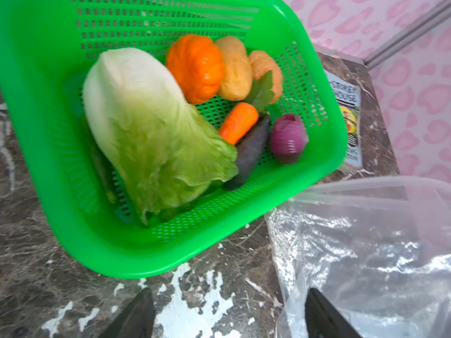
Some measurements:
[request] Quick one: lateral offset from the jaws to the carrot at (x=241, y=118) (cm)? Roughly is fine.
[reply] 2 cm right
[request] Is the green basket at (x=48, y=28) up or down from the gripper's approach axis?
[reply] up
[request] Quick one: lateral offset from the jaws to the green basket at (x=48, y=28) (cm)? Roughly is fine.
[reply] 16 cm left
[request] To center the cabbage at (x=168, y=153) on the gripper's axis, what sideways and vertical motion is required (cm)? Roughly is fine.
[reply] 5 cm left and 2 cm up
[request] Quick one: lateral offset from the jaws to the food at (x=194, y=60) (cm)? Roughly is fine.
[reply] 4 cm left
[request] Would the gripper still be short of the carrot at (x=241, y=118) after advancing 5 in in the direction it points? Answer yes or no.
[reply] yes
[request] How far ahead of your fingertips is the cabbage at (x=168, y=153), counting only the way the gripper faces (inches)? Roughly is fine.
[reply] 4 in
